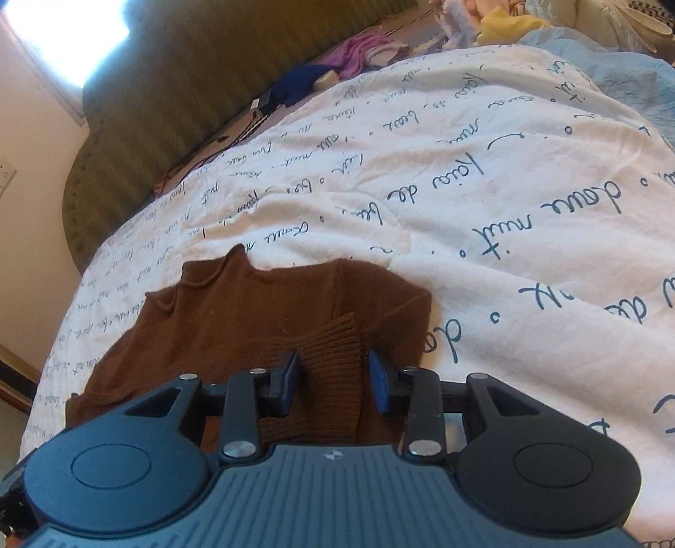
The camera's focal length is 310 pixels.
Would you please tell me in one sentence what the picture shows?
A dark gripper is positioned over a folded brown garment lying on a bed with a white sheet covered in script-style lettering.
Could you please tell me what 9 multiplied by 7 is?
63
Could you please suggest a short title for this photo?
Brown Garment on a Bed
please estimate depth for the point at pixel column 253, row 311
Use centimetres. A rough figure will do. Answer in a sentence.
It's 23 cm away.
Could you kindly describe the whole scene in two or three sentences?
The view looks over a bed with a white sheet printed with dark cursive writing, where a brown garment with a ribbed section lies near a dark gripper. Behind it is a curved, dark olive-brown headboard with some colourful fabric items along it, and more cloth and bags are piled at the upper right. Bright light comes in at the upper left beside a plain wall.
